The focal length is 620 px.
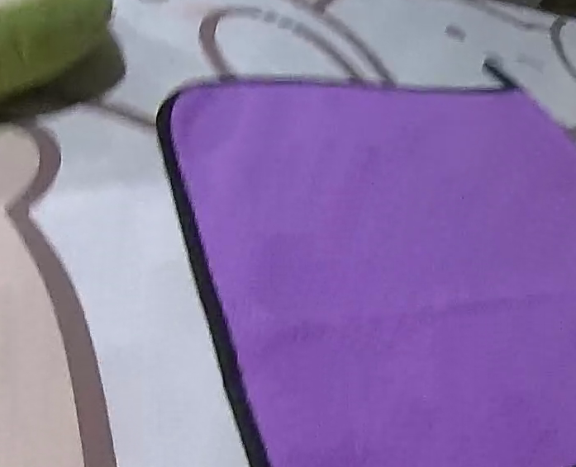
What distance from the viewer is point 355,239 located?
11.63 inches

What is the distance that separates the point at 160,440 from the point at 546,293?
205 mm

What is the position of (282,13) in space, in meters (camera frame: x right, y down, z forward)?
(-0.009, -0.179, 0.481)

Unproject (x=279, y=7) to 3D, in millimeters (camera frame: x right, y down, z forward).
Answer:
(-12, -189, 489)

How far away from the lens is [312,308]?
258mm

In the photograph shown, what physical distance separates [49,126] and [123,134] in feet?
0.145

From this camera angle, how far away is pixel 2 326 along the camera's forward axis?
231 millimetres

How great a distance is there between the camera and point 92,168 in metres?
0.307

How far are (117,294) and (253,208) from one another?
0.079 metres

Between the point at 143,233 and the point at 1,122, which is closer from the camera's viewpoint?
the point at 143,233

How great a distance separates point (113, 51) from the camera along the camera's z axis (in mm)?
393

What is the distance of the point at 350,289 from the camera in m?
0.271

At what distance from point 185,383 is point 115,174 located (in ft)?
0.416

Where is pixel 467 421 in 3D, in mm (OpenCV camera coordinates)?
(71, 74, 232)

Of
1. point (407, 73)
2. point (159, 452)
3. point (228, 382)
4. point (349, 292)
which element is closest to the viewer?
point (159, 452)

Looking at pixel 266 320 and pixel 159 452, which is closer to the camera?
pixel 159 452

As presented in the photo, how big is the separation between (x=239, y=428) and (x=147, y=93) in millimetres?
226

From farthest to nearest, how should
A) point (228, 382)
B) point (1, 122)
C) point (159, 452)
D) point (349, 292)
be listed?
point (1, 122)
point (349, 292)
point (228, 382)
point (159, 452)

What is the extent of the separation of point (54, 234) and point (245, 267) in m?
0.091

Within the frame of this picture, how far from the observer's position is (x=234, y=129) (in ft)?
1.120

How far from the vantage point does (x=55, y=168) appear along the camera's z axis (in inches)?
11.90

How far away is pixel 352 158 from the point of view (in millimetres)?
343

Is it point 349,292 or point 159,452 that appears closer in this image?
point 159,452
